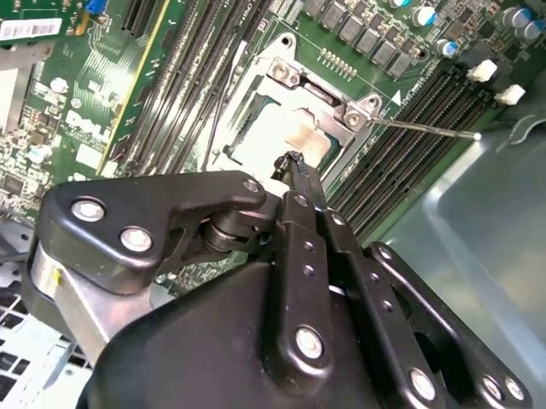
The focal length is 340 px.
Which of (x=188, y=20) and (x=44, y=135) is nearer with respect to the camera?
(x=188, y=20)

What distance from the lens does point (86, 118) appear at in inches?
7.56

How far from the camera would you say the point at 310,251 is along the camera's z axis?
9.4cm

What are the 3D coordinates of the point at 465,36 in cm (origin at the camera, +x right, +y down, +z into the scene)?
(9.7, -8.3, 16.7)

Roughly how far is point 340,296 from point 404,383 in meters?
0.03

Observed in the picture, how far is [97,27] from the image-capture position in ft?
0.55

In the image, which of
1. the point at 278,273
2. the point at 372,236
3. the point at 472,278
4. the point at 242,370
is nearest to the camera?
the point at 242,370

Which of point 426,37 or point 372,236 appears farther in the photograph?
point 372,236

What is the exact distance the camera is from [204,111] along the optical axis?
0.19 meters

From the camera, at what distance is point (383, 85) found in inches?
7.06

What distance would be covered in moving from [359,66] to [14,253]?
0.25m

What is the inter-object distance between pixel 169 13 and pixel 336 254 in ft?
0.40

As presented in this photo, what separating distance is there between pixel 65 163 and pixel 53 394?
134 millimetres

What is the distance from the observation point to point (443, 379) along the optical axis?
9.2 cm

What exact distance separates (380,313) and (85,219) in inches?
2.77

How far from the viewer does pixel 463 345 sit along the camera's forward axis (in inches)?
3.67

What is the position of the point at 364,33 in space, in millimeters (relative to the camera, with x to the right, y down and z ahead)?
(45, -81, 161)

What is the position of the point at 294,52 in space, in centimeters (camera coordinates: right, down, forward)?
(1.2, -7.7, 17.2)

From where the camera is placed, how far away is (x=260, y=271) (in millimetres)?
89

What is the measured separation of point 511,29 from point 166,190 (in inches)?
7.22

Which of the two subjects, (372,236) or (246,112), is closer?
(246,112)

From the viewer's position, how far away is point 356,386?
0.07 m

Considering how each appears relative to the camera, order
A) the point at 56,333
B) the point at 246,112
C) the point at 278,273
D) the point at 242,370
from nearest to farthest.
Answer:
the point at 242,370
the point at 278,273
the point at 246,112
the point at 56,333
